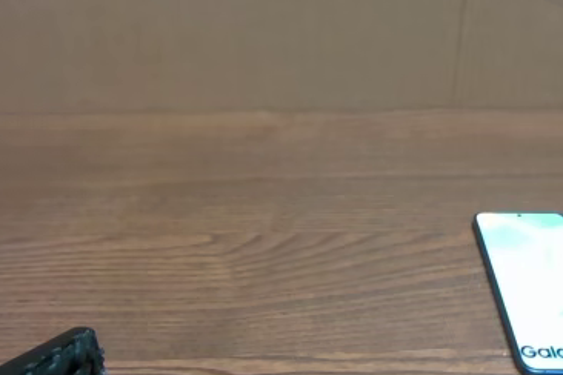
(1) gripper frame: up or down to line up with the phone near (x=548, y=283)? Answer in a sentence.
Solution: For pointing at the phone near (x=548, y=283), the required vertical shift in gripper coordinates is down.
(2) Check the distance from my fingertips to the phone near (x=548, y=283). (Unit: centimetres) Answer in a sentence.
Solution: The distance from the fingertips to the phone near (x=548, y=283) is 28.3 cm.
